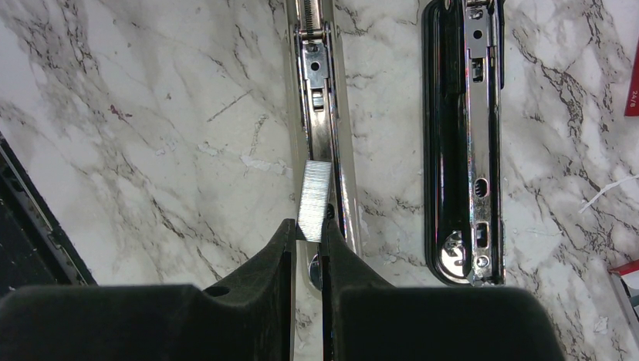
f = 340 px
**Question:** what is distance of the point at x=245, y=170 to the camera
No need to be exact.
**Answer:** 20 centimeters.

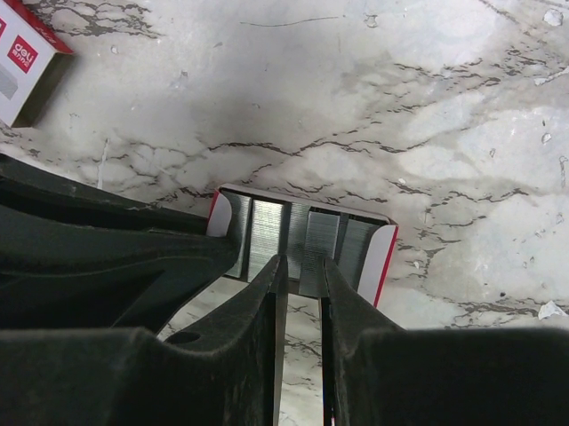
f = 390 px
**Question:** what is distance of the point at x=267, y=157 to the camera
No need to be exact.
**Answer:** 15 centimeters.

